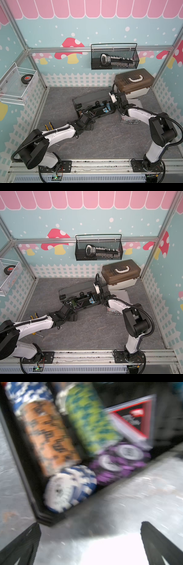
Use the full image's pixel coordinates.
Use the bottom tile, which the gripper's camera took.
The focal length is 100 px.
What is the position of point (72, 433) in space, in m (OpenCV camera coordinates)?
(-0.025, -0.051, 0.137)

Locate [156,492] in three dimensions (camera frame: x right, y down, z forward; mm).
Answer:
(95, 26, 152)

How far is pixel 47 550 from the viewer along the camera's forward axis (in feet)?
0.435

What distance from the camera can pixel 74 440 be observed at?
0.448 ft

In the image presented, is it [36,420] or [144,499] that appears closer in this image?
[36,420]

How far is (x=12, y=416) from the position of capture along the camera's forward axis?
13.6cm

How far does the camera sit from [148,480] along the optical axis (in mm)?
154

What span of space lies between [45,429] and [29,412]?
0.029m

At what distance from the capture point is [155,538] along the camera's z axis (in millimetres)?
76

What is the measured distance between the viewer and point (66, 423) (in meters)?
0.138

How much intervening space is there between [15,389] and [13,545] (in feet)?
0.526

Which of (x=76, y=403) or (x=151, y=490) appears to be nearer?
(x=76, y=403)

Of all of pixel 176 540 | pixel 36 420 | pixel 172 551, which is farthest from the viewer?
pixel 176 540

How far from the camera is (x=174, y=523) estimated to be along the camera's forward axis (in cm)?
14.7

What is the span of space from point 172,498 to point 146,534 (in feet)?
0.319

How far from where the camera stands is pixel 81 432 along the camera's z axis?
131mm
